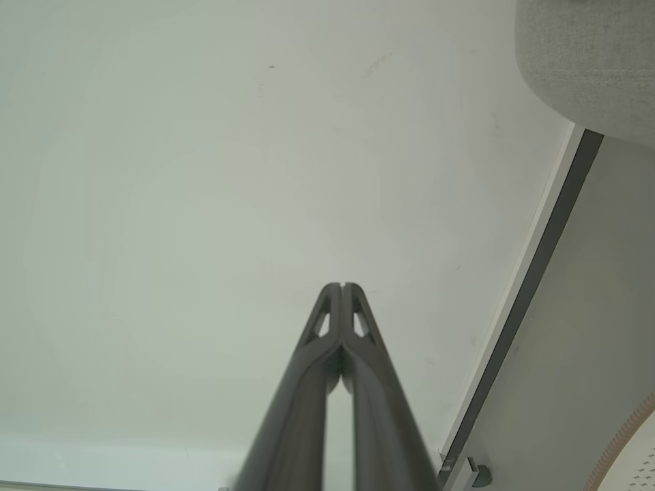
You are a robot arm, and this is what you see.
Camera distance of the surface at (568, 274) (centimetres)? approx. 63.6 centimetres
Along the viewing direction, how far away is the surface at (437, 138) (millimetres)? approx. 589 millimetres
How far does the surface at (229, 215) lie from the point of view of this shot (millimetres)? approx. 651 millimetres
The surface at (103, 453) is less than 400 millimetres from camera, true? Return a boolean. false
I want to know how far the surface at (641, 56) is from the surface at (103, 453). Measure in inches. approx. 54.7 inches
